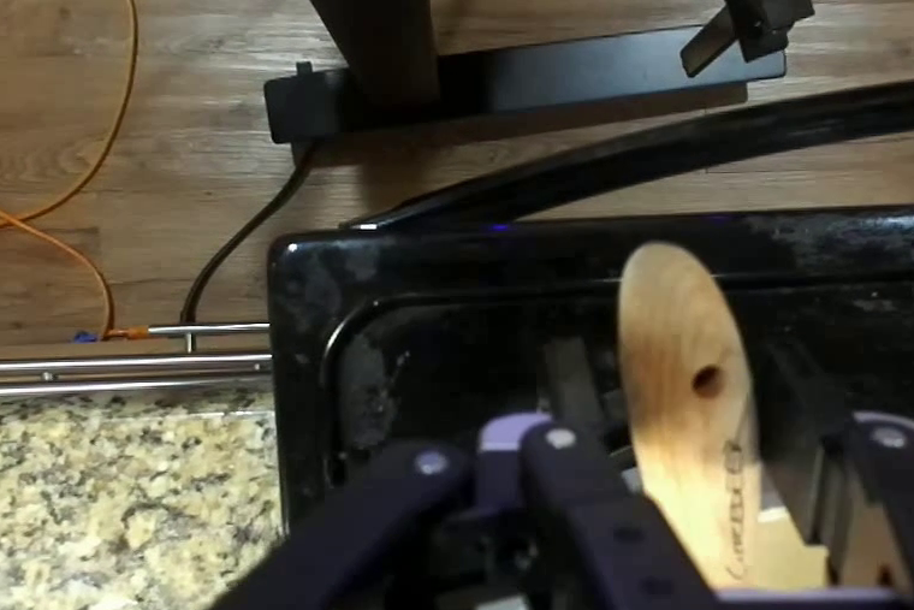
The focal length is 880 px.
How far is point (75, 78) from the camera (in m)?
1.149
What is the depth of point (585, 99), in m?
1.110
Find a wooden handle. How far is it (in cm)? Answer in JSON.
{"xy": [686, 373], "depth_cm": 14.9}
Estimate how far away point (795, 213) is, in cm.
30.9
